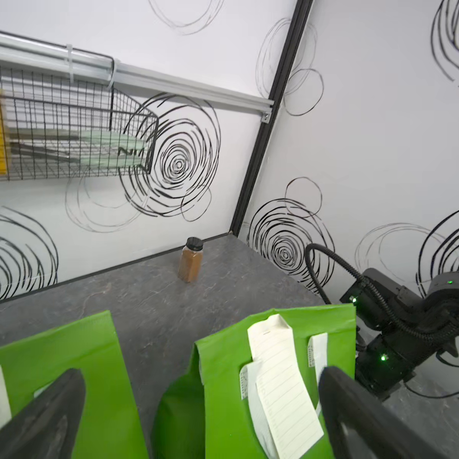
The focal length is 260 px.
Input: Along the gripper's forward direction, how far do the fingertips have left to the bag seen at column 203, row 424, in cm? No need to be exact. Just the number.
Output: 8
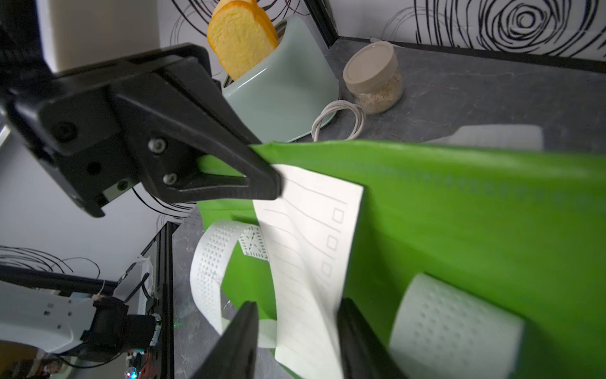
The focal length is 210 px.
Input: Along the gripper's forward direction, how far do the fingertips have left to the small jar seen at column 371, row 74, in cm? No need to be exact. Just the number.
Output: 29
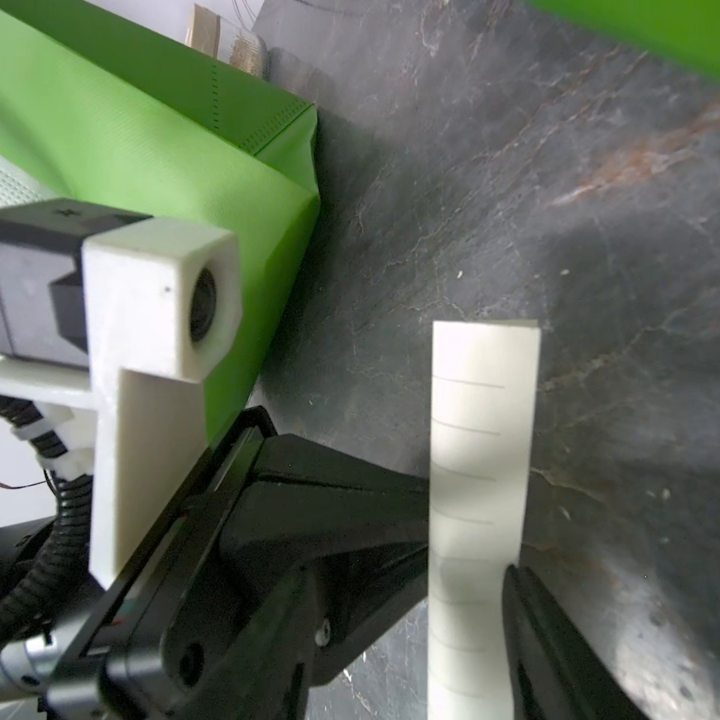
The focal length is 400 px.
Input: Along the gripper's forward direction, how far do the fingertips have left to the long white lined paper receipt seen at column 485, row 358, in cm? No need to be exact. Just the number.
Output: 2
